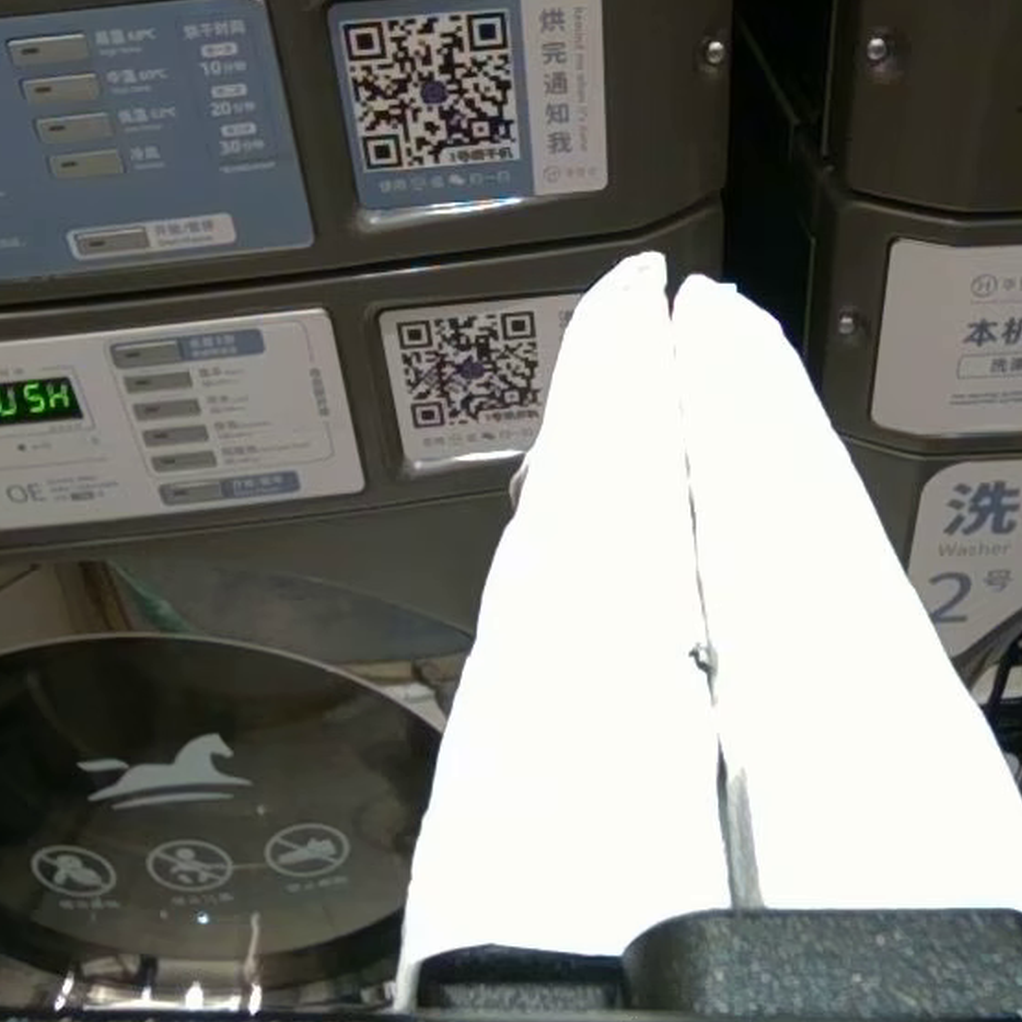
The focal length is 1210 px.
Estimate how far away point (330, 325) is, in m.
0.514
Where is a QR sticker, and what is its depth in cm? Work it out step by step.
Position in the image: (431, 63)
Edges: (351, 96), (515, 84)
Apparent size = √((515 - 351)² + (96 - 84)²) = 164 px
Actual size ≈ 6.2 cm
Distance = focal length · actual size / apparent size = 1210 · 6.2 / 164 = 45.7 cm
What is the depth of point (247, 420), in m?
0.540
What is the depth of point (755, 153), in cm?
56.2
